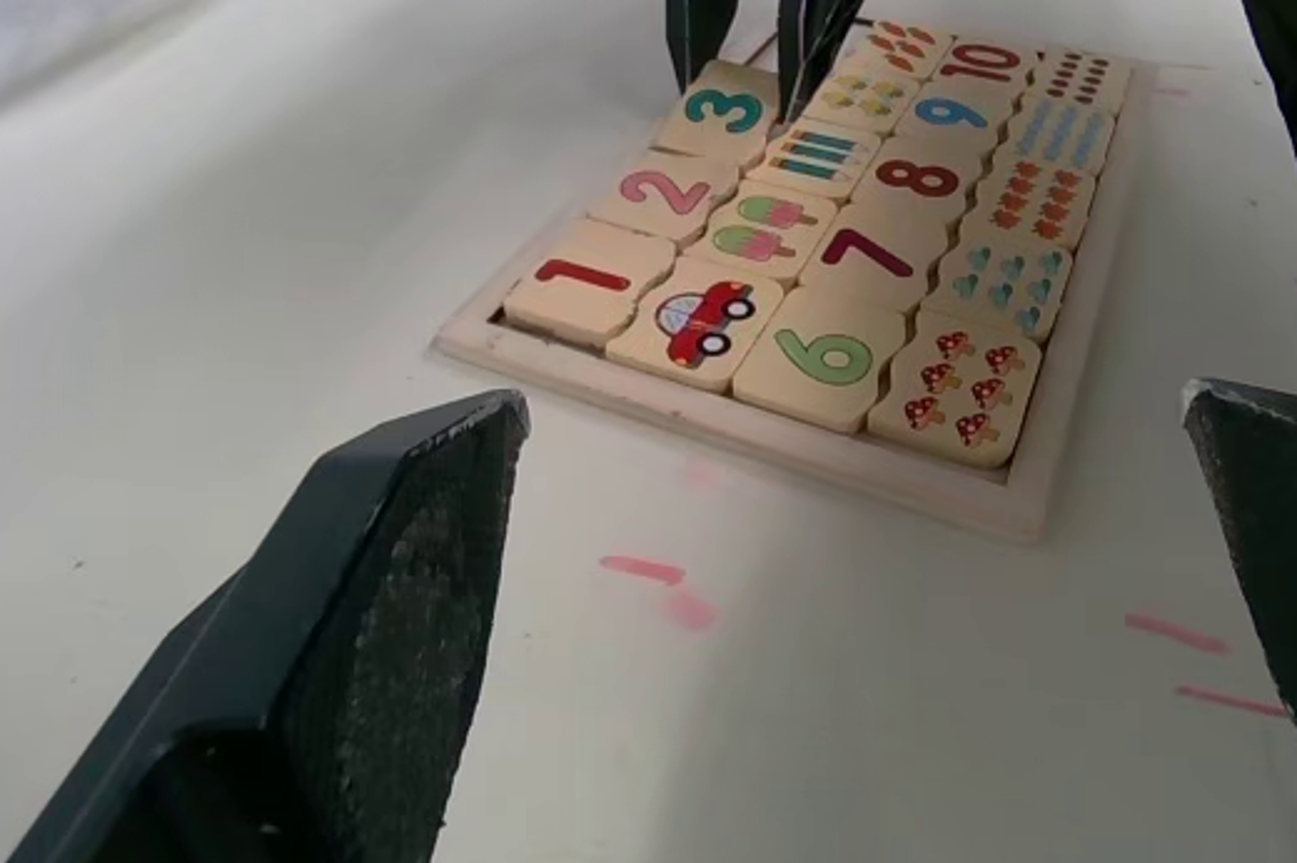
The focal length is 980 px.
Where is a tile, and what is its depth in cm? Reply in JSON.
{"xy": [811, 367], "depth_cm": 20.4}
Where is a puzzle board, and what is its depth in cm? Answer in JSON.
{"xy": [841, 293], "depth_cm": 22.2}
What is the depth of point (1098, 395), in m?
0.206
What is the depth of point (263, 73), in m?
0.309
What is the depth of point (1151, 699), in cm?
15.3
